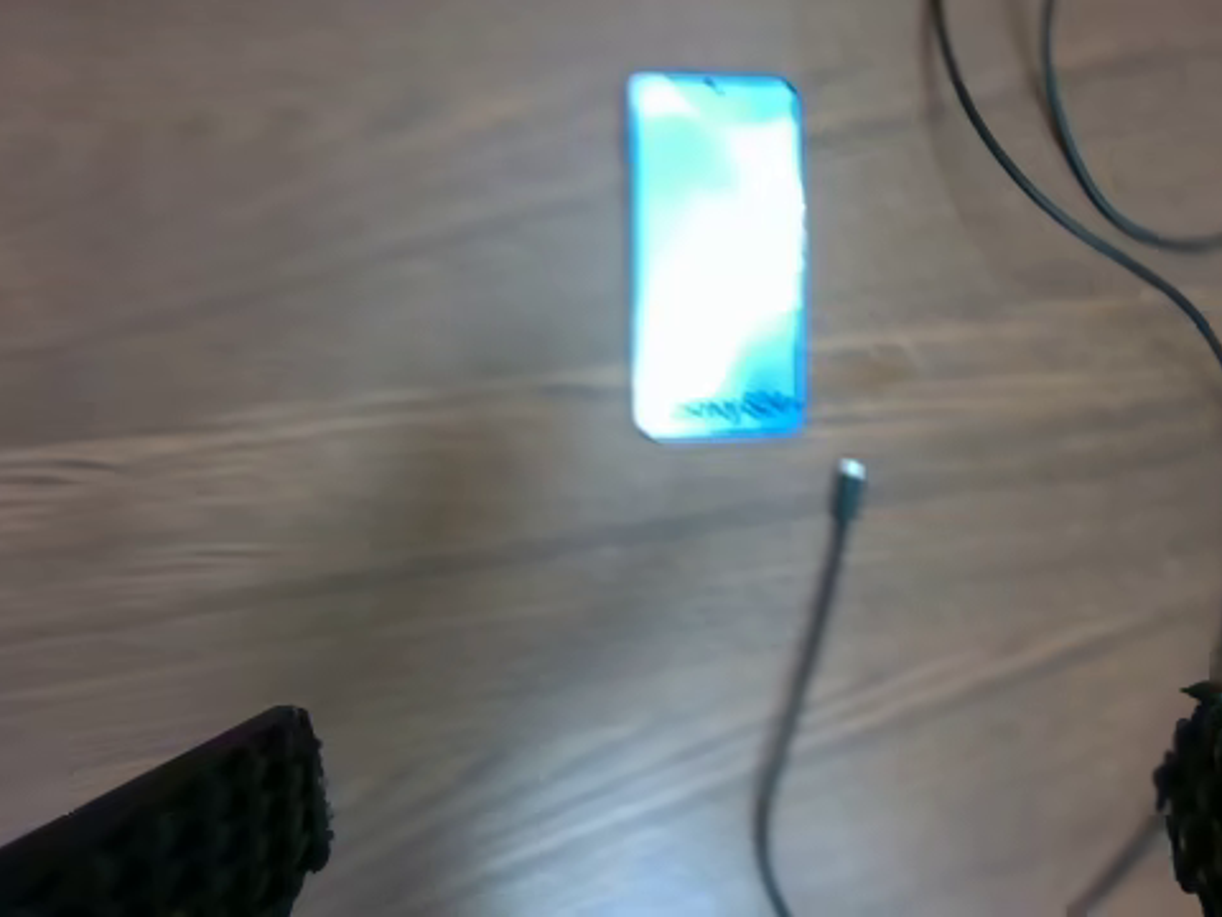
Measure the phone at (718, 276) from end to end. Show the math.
Physical size ≈ 15.9 cm
Edge pixels: (715, 73), (721, 438)
Size in the image = √((721 - 715)² + (438 - 73)²) = 365 px
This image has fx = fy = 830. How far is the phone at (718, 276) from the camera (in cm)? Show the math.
Distance from the camera = focal length · physical size / size in the image = 830 · 15.9 / 365 = 36.2 cm
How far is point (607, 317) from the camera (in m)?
0.366
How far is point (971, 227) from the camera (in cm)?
39.5
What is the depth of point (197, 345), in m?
0.337
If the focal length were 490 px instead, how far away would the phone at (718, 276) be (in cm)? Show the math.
Distance from the camera = focal length · physical size / size in the image = 490 · 15.9 / 365 = 21.3 cm
